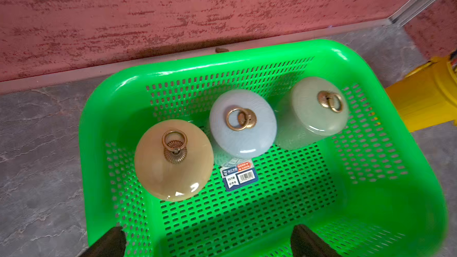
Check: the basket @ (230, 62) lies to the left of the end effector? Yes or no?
no

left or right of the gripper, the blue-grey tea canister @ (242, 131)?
The answer is right.

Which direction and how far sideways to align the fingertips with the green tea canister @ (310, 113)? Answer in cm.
Looks like 12.7 centimetres right.

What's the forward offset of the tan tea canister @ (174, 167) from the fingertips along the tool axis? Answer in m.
About 0.072 metres.

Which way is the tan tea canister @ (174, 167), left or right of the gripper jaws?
I'd say left.

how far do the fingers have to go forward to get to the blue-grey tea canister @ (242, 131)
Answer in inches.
Looks like 4.2 inches.

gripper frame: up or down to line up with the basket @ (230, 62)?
Shift up.

